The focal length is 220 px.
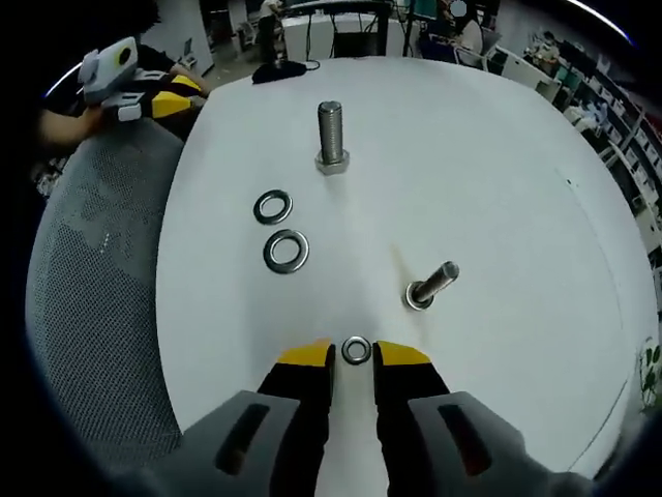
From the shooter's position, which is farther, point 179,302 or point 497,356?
point 179,302

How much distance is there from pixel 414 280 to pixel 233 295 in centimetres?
13.5

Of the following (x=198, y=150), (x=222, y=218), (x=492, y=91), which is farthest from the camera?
(x=492, y=91)

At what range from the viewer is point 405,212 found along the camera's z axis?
6.89 inches

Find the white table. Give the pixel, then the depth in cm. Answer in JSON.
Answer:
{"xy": [497, 167], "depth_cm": 20.4}

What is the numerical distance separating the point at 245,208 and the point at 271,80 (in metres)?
0.328

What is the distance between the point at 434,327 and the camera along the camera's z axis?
0.134m

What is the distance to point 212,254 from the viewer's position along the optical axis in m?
0.164

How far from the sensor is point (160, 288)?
0.495 feet

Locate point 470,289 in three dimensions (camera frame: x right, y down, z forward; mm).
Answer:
(96, 32, 145)

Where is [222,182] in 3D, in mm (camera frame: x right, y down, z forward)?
(-129, -69, 200)

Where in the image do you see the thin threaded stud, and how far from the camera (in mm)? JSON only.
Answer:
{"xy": [431, 285], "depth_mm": 108}

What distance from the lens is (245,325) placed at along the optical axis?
138 millimetres

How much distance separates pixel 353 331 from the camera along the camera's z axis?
0.136m

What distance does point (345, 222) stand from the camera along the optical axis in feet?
0.565

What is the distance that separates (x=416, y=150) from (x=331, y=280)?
16.5 centimetres

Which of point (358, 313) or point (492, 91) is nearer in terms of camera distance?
point (358, 313)

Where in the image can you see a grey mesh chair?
(102, 269)

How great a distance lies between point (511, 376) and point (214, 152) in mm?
390

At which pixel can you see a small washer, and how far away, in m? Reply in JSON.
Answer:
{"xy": [356, 350], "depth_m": 0.130}

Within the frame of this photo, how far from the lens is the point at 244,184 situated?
0.642 feet
